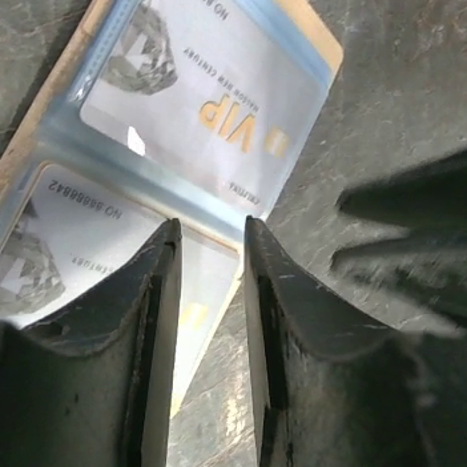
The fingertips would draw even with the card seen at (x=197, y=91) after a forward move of 1.5 inches.
